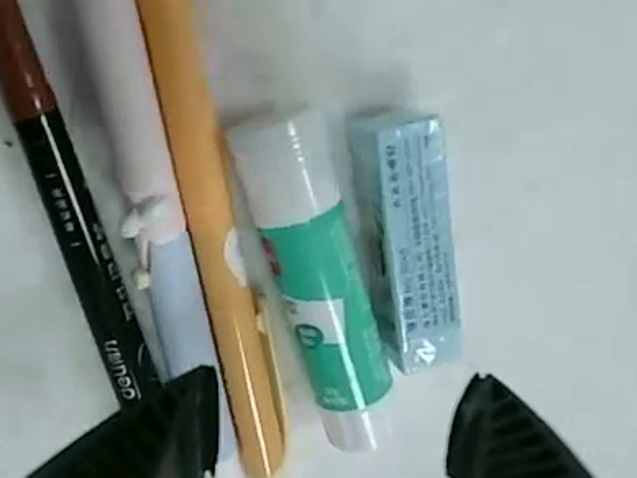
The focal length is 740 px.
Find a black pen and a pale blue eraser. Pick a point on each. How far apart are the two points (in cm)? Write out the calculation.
Black pen: at (76, 242), depth ≈ 16.1 cm
Pale blue eraser: at (412, 235), depth ≈ 17.0 cm
Offset across the image ≈ 7.5 cm
Depth offset = 17.0 − 16.1 = 0.9 cm
Straight-line distance = √(offset across the image² + depth offset²) = √(7.5² + 0.9²) = 7.6 cm
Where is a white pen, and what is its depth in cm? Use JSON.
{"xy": [125, 137], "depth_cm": 15.9}
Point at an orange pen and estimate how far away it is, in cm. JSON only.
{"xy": [201, 204], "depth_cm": 16.4}
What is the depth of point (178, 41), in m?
0.156
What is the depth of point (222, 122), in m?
0.170
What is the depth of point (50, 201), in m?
0.159
